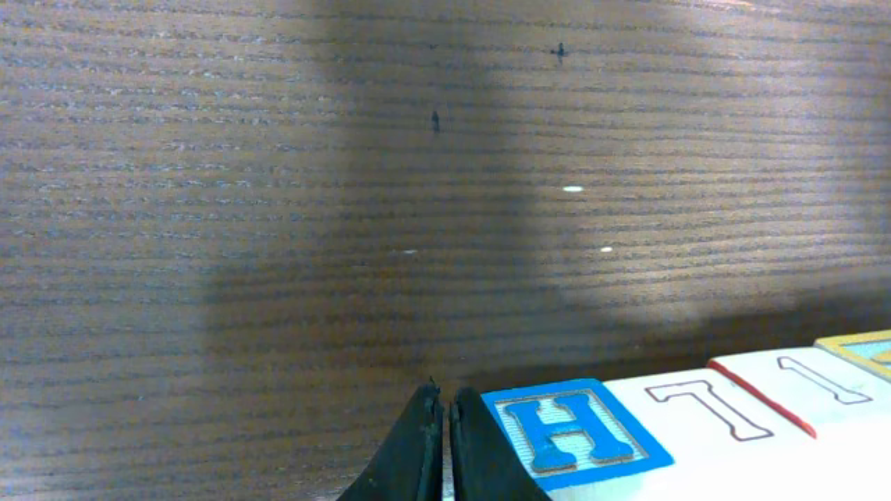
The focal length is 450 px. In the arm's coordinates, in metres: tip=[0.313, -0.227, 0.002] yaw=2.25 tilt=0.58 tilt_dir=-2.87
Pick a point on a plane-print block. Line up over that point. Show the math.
Plane-print block: at (830, 408)
Where the gripper would land: (431, 399)
Error right in the image ≈ 0.082 m
Error up in the image ≈ 0.001 m
Image right, in the arm's axes = (cos(yaw), sin(yaw)) = (cos(2.25), sin(2.25)) = (-0.628, 0.778)
Image up, in the arm's axes = (-sin(yaw), cos(yaw)) = (-0.778, -0.628)
Move = error right × image right + error up × image up = 0.082 × (-0.628, 0.778) + 0.001 × (-0.778, -0.628) = (-0.052, 0.063) m
Target = tip + move = (0.313, -0.227) + (-0.052, 0.063) = (0.261, -0.164) m
Length of the move = √((-0.052)² + 0.063²) = 0.082 m
Lined up before the move (within 0.02 m)? 0.082 ≥ 0.02, so no
